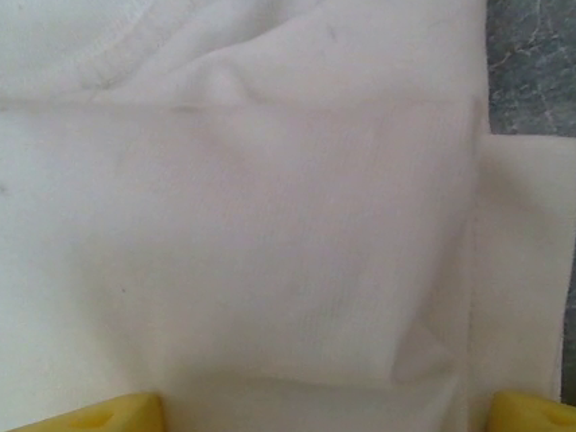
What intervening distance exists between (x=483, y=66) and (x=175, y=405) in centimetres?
8.1

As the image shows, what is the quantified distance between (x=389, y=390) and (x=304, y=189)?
37mm

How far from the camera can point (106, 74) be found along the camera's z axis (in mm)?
117

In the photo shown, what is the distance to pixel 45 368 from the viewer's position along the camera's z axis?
0.104 m

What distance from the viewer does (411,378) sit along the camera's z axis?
0.087 metres

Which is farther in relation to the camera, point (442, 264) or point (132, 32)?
point (132, 32)

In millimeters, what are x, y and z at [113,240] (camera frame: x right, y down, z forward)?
(-31, 4, 97)

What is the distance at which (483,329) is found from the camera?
9.0cm

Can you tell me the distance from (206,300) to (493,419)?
0.176 ft

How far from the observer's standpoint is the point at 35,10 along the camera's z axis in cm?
12.5

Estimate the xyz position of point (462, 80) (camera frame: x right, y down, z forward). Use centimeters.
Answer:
(3.0, -2.4, 8.9)

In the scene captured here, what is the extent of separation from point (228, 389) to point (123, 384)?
0.021 metres

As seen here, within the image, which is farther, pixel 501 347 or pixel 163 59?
pixel 163 59

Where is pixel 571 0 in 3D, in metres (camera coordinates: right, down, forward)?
(0.049, -0.037, 0.088)

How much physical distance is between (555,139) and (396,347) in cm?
4.5

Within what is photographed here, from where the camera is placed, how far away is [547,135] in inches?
3.52

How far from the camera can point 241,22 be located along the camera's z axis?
0.107m

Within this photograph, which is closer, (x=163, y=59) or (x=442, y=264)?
(x=442, y=264)

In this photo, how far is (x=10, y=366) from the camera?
0.107 m

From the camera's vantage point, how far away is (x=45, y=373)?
104 millimetres

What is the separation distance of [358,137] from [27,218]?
2.53 inches
